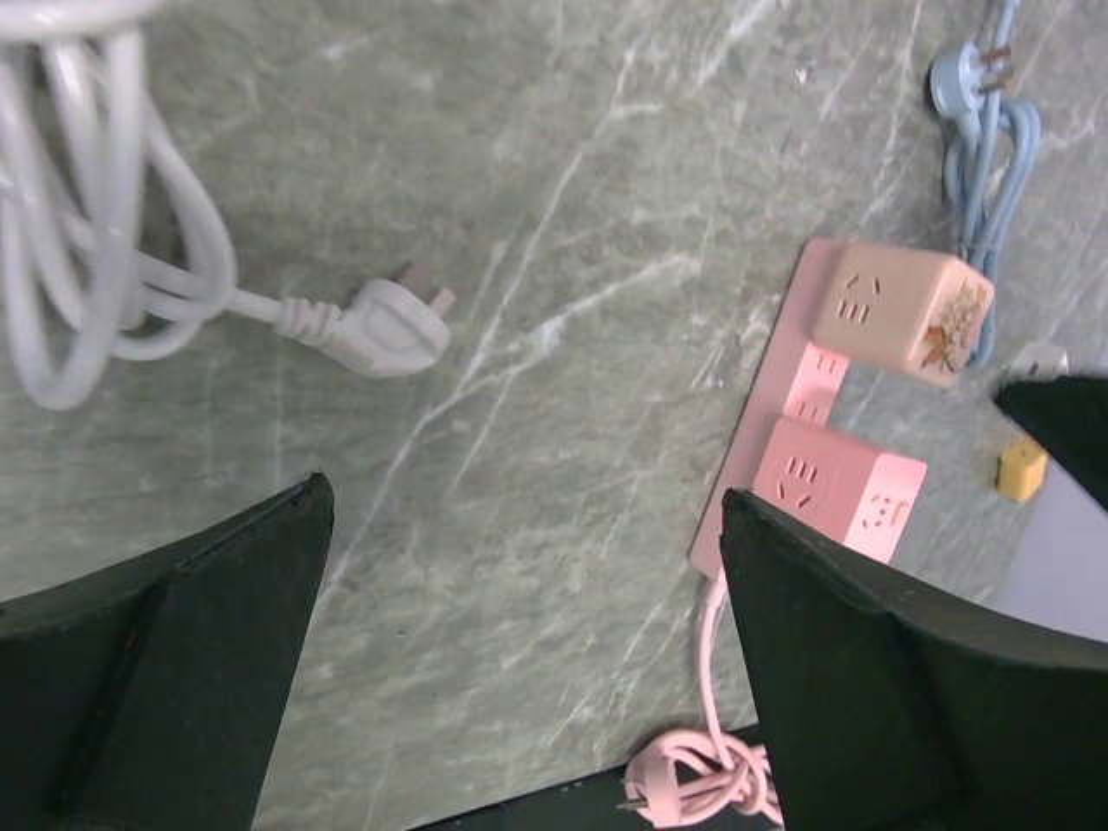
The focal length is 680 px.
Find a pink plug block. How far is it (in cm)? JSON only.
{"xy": [849, 489], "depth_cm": 32.7}
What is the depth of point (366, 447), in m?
0.26
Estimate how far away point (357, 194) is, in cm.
23.0
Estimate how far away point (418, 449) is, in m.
0.28
